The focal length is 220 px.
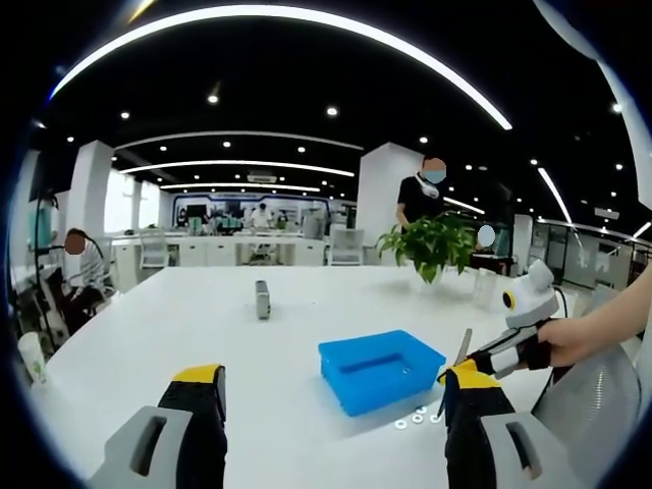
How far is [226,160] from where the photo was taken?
404.2 centimetres

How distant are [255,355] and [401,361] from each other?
0.868 feet

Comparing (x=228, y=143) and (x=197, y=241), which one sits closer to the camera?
(x=197, y=241)

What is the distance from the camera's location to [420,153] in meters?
3.206

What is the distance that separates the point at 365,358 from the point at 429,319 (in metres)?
0.300

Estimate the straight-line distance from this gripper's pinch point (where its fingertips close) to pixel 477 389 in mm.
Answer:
75

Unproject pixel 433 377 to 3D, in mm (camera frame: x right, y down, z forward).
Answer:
(145, 170, 274)

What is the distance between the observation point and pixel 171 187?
4.380 meters

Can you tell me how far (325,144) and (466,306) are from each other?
420.2 centimetres

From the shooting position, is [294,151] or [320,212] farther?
[320,212]

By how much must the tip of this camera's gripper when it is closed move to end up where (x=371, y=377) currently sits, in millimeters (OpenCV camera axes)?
(49, 117, 190)

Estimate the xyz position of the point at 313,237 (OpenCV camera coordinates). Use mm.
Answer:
(-408, -466, 3499)

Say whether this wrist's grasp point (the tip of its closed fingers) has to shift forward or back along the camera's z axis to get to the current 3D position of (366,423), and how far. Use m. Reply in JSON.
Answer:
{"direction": "forward", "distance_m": 0.099}

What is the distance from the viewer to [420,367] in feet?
1.037

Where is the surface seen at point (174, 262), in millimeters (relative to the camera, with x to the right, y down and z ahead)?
(-2139, -53, 2223)

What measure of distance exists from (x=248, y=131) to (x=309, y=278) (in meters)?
3.442

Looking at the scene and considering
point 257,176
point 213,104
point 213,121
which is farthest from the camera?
point 257,176

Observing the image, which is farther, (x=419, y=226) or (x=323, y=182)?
(x=323, y=182)

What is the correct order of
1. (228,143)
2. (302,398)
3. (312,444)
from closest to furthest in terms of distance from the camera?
(312,444)
(302,398)
(228,143)

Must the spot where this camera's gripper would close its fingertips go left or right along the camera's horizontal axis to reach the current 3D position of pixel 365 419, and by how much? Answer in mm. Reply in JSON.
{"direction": "right", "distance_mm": 31}

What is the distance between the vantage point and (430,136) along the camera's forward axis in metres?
2.804

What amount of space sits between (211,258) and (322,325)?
2.380 meters

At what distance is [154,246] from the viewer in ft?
6.466

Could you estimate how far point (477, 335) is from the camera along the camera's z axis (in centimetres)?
44.6

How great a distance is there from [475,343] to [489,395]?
451 millimetres

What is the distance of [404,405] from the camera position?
0.799 ft

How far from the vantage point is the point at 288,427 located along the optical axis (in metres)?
0.198
